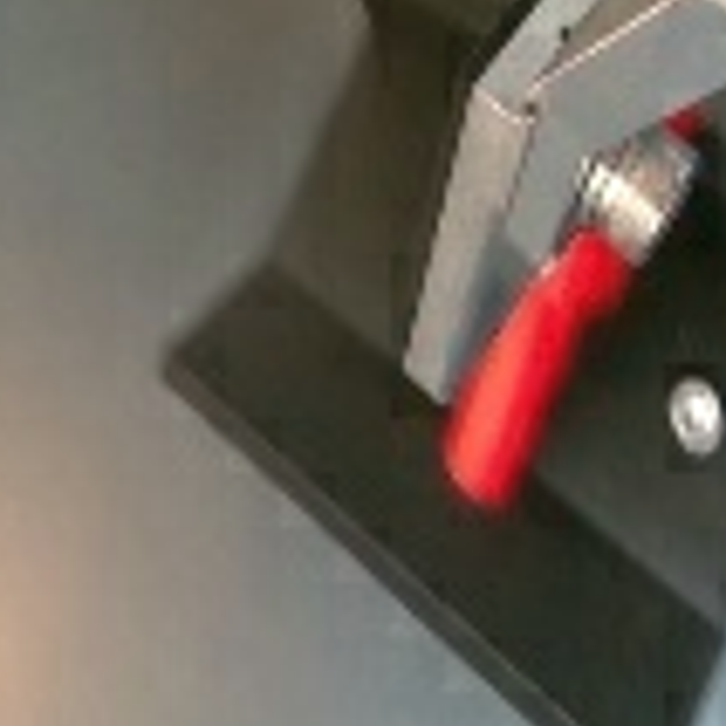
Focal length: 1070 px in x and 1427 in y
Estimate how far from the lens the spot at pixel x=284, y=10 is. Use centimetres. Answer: around 27.7 centimetres
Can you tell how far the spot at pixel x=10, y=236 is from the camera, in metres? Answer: around 0.290 metres
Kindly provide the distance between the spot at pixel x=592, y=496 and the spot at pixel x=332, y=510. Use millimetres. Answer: around 58 millimetres
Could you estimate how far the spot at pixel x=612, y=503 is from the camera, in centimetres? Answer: around 24.5 centimetres
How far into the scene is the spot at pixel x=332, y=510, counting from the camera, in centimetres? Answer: around 22.6 centimetres
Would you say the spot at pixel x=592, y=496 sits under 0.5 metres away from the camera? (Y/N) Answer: Y
